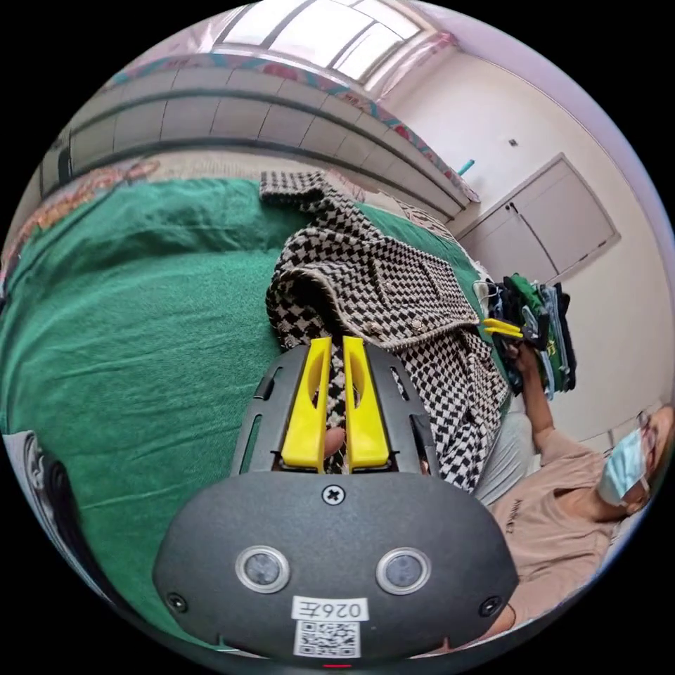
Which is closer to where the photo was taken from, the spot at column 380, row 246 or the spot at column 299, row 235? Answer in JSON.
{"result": "spot at column 299, row 235"}
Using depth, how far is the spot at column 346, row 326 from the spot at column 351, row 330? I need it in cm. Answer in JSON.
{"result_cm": 1.0}
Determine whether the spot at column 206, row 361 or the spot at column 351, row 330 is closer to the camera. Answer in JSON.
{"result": "spot at column 206, row 361"}
